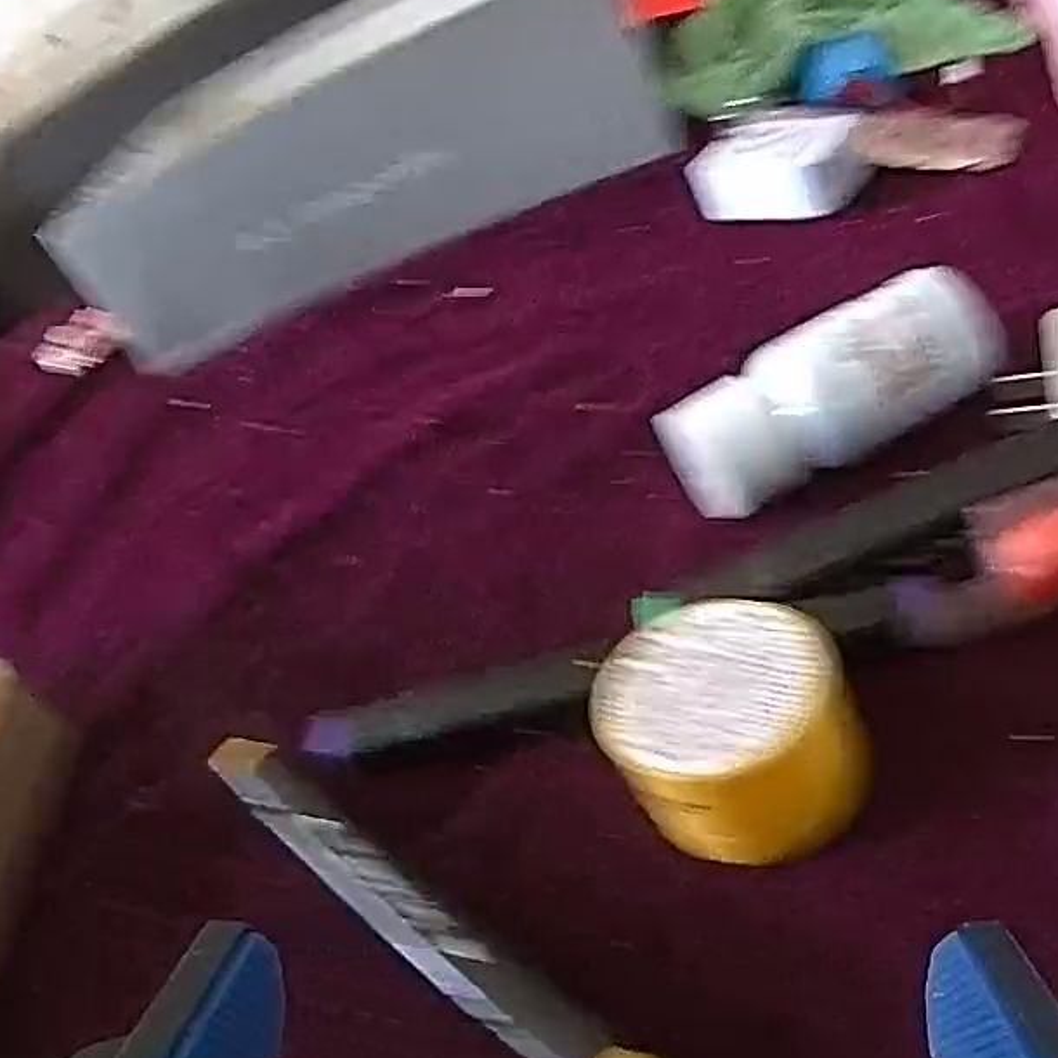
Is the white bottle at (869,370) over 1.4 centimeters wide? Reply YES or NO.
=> YES
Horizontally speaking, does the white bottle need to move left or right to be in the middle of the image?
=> left
